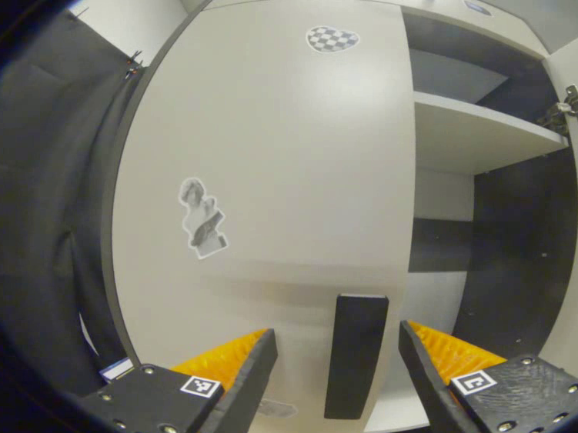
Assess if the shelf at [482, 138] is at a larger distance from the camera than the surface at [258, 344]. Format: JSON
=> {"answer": true}
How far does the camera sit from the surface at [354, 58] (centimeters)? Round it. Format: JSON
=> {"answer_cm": 16}
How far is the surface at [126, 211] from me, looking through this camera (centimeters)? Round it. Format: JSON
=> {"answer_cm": 19}
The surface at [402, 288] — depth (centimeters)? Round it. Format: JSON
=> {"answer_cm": 15}
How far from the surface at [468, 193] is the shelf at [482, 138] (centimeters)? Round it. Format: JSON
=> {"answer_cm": 25}
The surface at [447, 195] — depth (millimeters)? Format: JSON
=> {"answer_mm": 440}
